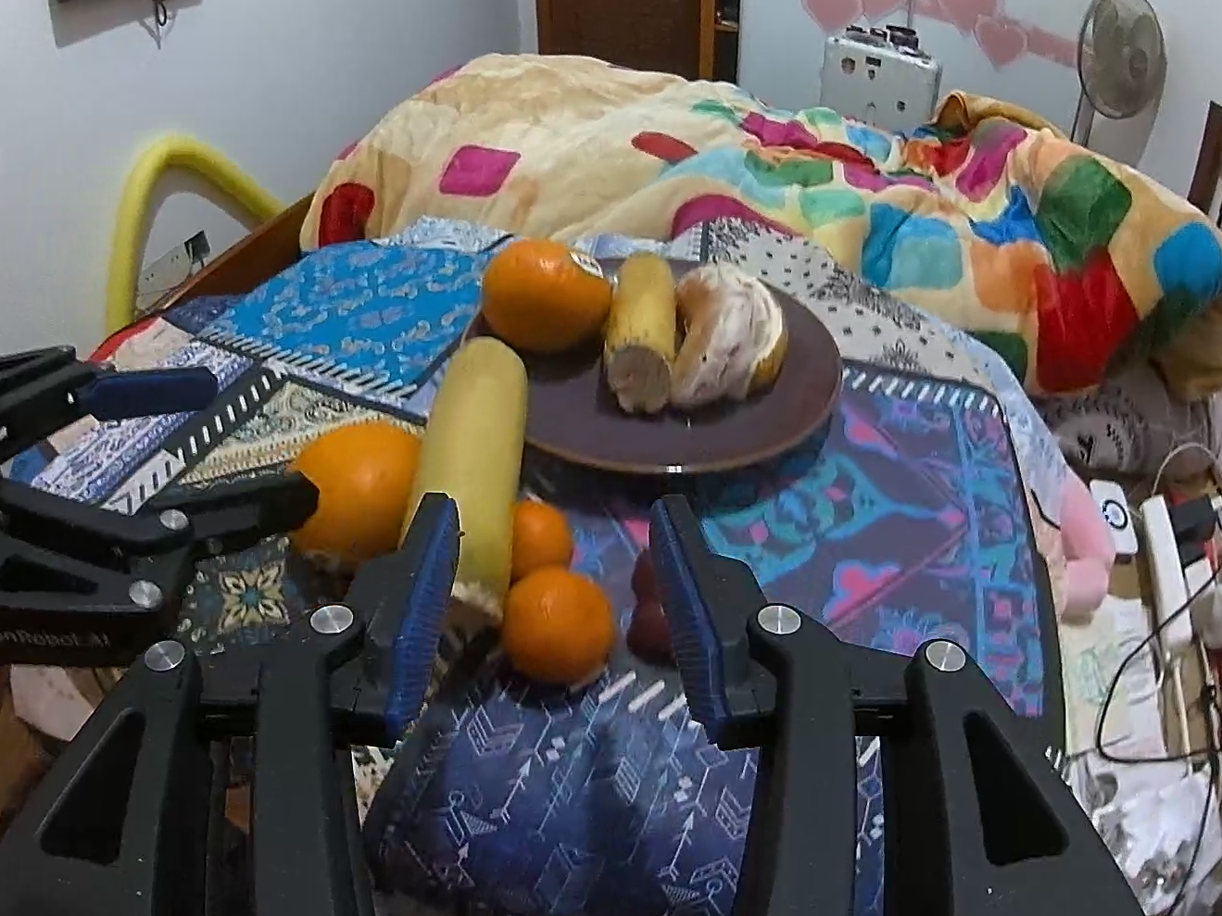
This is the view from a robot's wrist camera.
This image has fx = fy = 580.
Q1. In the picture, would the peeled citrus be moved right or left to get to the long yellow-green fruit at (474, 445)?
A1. Left.

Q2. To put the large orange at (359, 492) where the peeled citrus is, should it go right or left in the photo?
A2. Right.

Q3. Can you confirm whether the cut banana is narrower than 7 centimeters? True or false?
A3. True.

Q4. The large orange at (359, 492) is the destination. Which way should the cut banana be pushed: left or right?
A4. Left.

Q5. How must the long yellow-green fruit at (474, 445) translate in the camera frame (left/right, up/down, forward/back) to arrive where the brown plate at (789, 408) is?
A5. 13.6 centimeters right, 0.7 centimeters up, 6.6 centimeters forward.

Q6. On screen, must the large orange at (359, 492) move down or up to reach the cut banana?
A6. Up.

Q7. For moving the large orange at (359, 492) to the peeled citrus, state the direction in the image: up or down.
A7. Up.

